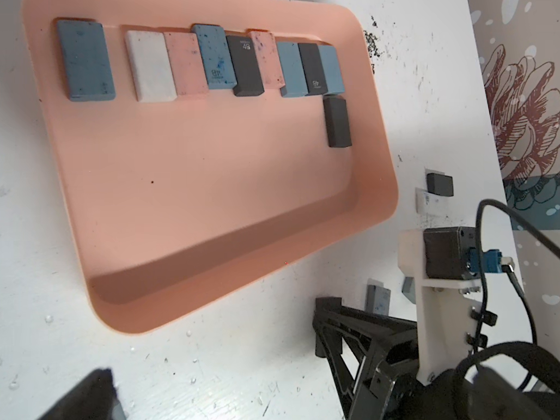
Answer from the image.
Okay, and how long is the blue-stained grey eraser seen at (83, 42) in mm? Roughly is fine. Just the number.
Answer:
46
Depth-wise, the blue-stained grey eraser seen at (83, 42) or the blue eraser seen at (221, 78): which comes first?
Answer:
blue-stained grey eraser
